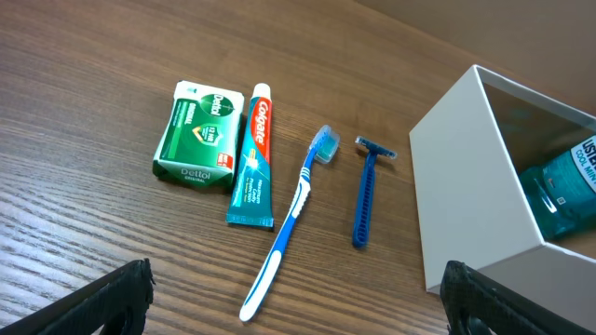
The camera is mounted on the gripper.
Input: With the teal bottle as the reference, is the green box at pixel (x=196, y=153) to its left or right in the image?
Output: Left.
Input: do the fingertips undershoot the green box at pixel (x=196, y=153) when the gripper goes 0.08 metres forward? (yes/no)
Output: Yes.
